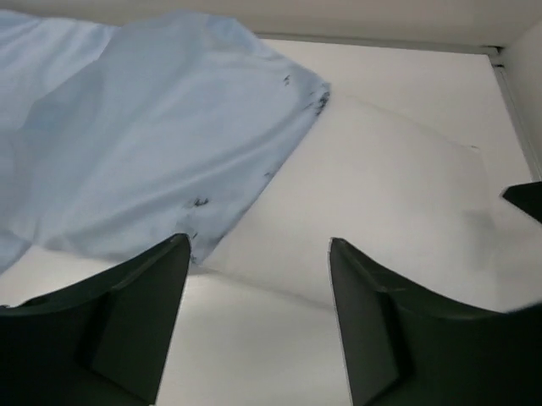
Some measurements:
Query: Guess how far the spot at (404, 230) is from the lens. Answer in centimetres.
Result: 36.6
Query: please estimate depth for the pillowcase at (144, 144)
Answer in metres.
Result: 0.336
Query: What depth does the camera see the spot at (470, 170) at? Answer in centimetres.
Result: 43.3
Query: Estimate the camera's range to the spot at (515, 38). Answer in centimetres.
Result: 77.4
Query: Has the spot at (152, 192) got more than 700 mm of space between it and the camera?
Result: no
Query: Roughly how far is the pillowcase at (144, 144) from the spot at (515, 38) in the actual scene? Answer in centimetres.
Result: 89.2
